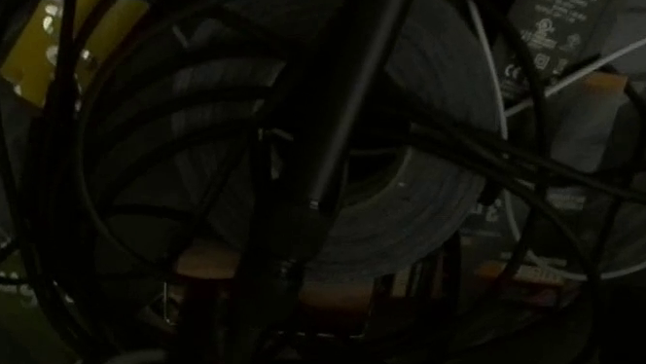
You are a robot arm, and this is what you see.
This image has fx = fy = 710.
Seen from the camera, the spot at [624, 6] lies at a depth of 0.37 m.
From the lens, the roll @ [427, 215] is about 0.34 m away.
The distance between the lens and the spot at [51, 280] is 0.40 m.
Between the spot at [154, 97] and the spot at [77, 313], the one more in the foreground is the spot at [154, 97].
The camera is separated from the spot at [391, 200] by 0.34 m.
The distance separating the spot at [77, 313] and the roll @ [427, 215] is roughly 0.22 m.
